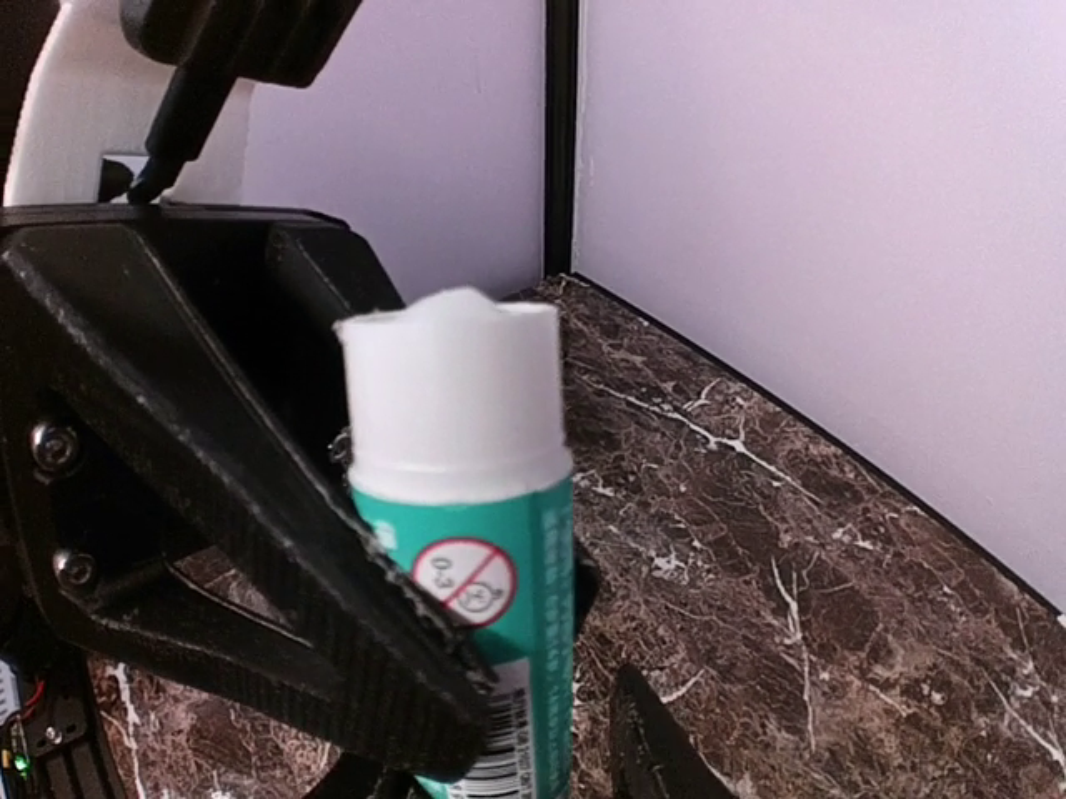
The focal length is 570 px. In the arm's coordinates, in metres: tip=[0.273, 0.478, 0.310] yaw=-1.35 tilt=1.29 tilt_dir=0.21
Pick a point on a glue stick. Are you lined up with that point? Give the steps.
Glue stick: at (460, 473)
Spot straight below the gripper: (519, 690)
Error right in the image ≈ -0.007 m
Error up in the image ≈ -0.003 m
Image right, in the arm's axes = (cos(yaw), sin(yaw)) = (cos(-1.35), sin(-1.35)) = (0.219, -0.976)
Image up, in the arm's axes = (-sin(yaw), cos(yaw)) = (0.976, 0.219)
Move = error right * image right + error up * image up = -0.007 * (0.219, -0.976) + (-0.003) * (0.976, 0.219) = (-0.004, 0.006) m
New position = tip + move = (0.273, 0.478) + (-0.004, 0.006) = (0.269, 0.484) m
Distance to move = sqrt((-0.004)^2 + 0.006^2) = 0.007 m
Lined up (within 0.02 m)? 0.007 < 0.02, so yes
